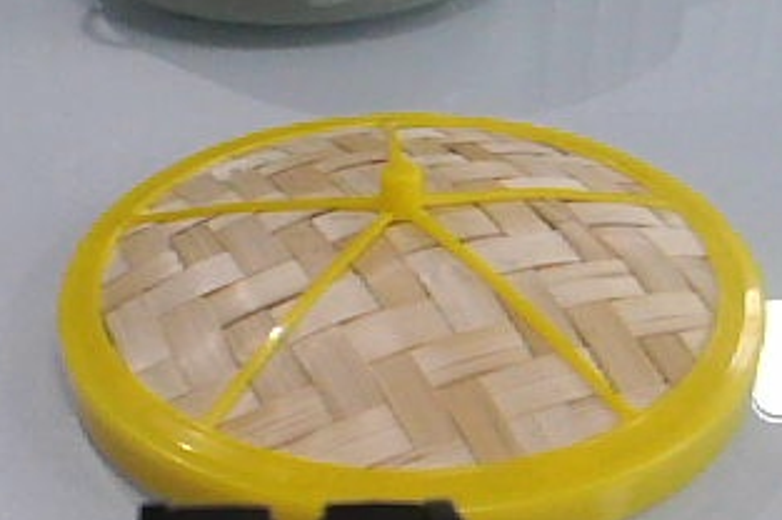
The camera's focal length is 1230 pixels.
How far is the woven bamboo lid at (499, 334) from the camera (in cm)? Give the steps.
True span ≈ 20.8 cm
Endpoints: (60, 318), (757, 344)
Apparent span = √((757 − 60)² + (344 − 318)²) = 697 px
Depth = focal length × true span / apparent span = 1230 × 20.8 / 697 = 36.7 cm
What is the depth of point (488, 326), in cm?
34.8
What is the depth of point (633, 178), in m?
0.43
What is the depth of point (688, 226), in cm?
40.4
